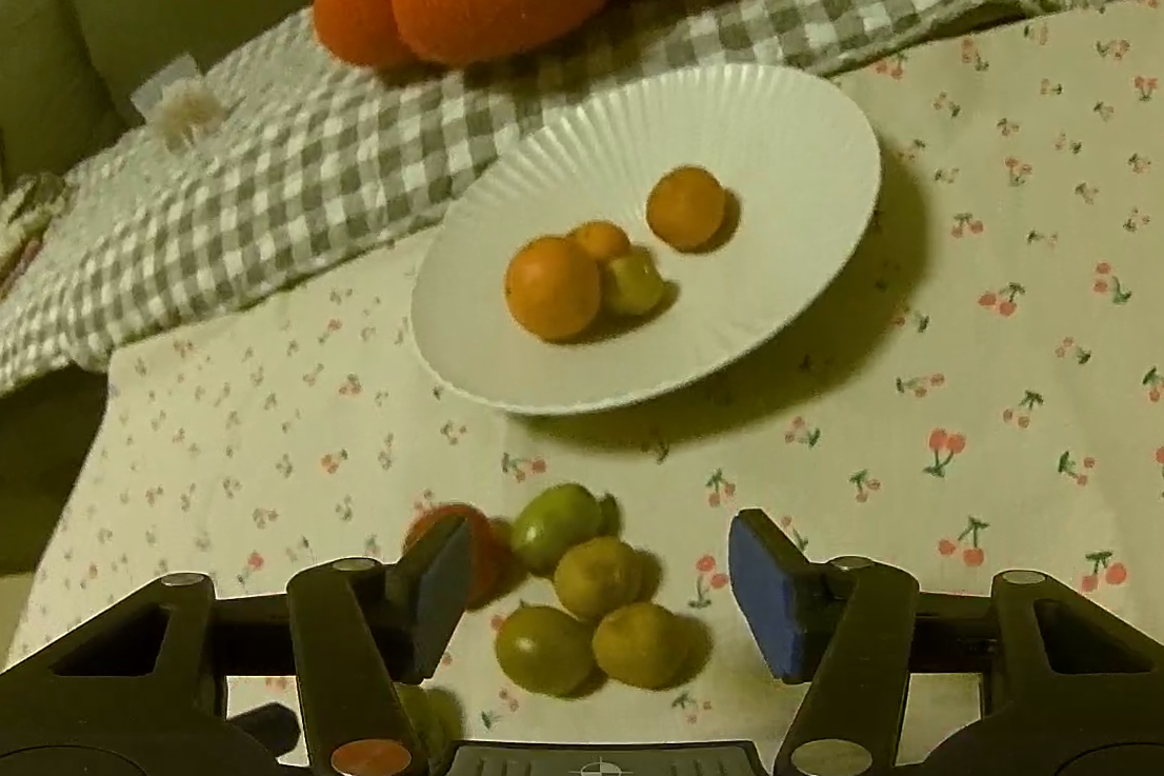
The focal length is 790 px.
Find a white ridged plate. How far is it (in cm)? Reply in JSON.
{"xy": [780, 137], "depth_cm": 33.7}
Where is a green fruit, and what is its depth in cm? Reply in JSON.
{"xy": [540, 645], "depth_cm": 22.8}
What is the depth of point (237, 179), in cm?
50.7
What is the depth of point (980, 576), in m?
0.200
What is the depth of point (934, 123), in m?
0.338
